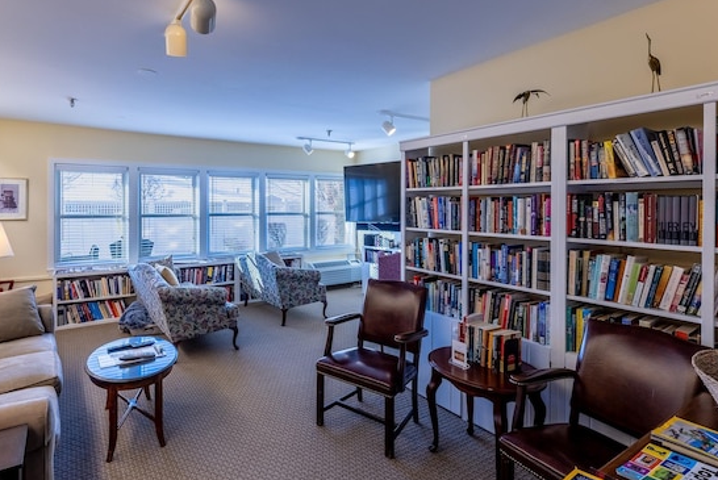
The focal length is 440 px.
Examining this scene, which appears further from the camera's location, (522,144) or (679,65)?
(522,144)

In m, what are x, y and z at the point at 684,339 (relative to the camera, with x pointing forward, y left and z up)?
(1.79, -1.33, -0.41)

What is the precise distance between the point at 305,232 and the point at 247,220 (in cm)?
110

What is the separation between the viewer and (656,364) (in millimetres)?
1775

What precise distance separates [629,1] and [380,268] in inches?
155

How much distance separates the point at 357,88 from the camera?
12.6ft

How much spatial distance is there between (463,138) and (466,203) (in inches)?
17.0

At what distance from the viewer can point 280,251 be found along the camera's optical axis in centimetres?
728

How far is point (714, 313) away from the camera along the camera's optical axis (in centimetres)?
186

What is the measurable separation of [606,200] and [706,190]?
1.50 feet

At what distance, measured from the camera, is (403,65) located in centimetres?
322

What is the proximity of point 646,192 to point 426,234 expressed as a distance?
1631mm

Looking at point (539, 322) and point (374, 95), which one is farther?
point (374, 95)

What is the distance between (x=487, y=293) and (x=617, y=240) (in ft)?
2.83

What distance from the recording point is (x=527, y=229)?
2.63 metres

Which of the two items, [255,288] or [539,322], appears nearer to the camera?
[539,322]

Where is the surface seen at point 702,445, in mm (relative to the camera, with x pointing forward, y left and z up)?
(1151, -903, -540)

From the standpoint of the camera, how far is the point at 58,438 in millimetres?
2557

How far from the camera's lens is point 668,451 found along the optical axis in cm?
114

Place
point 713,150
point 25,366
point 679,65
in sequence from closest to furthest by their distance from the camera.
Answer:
point 713,150, point 679,65, point 25,366

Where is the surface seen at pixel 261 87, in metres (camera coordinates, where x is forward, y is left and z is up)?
(3.78, 0.85, 1.31)

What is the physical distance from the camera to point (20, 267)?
16.8ft

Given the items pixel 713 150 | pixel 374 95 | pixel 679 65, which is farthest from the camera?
pixel 374 95
